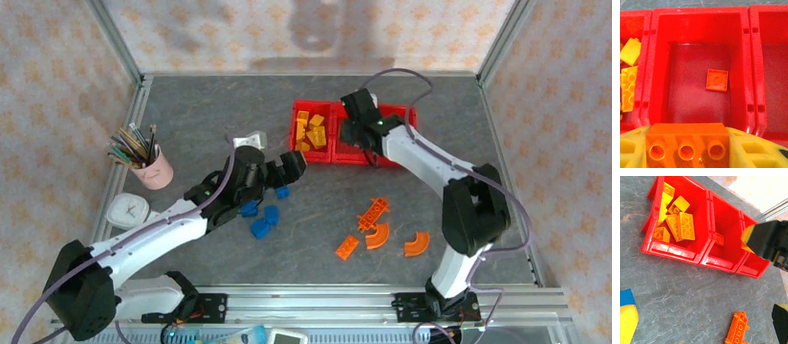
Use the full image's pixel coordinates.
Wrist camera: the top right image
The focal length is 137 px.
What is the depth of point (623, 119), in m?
0.22
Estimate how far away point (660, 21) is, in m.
0.17
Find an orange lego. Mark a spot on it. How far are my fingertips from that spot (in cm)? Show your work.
Where the fingertips would meet: pixel (690, 134), depth ≈ 9.3 cm
Orange lego: pixel (688, 134), depth ≈ 7.4 cm
Ahead = object depth - fingertip depth = 7.4 - 9.3 = -1.9 cm
Right of the fingertips ≈ -0.1 cm
Down from the fingertips ≈ -0.7 cm
Total distance = sqrt(ahead^2 + right^2 + down^2) = sqrt((-1.9)^2 + (-0.1)^2 + (-0.7)^2) = 2.0 cm
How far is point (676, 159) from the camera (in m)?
0.07
